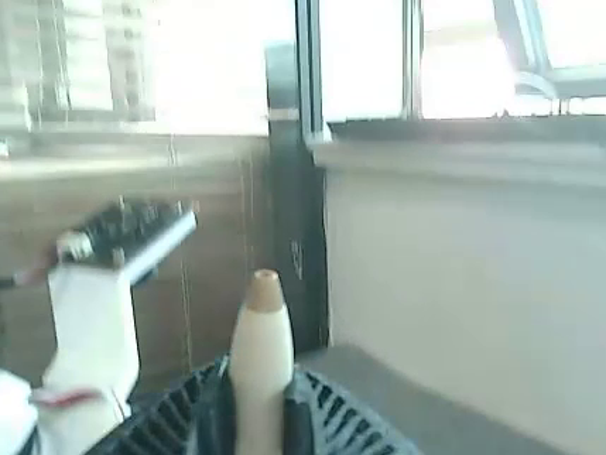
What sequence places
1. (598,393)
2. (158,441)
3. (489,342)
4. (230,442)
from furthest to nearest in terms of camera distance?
(489,342), (598,393), (230,442), (158,441)

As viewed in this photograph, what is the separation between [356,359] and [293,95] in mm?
321

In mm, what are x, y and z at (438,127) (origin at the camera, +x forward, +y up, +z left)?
(557, 86, -117)

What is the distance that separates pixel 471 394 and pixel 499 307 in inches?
4.15

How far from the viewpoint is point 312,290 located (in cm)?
79.0

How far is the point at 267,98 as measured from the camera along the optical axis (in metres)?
0.731

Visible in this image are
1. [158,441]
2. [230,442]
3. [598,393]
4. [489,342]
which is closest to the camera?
[158,441]

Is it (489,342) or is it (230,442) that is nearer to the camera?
(230,442)

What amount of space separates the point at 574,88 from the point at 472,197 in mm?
288

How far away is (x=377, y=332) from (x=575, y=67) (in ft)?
1.304

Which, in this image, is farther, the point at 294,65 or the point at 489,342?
the point at 294,65

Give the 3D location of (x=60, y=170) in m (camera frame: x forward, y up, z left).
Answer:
(0.635, 0.057, 0.241)

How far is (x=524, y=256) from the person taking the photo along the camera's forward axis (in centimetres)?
54.9

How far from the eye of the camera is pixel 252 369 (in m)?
0.122

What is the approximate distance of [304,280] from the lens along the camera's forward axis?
0.782 metres

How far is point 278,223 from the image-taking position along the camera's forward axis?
756mm

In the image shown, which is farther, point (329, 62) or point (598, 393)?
point (329, 62)

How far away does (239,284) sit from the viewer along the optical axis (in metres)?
0.741

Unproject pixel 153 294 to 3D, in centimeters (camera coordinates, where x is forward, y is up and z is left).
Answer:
(68.8, -7.3, 16.3)

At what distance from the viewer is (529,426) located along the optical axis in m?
0.577

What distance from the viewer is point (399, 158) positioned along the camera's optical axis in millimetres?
618

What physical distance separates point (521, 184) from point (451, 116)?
0.082m

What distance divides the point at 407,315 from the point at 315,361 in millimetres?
139
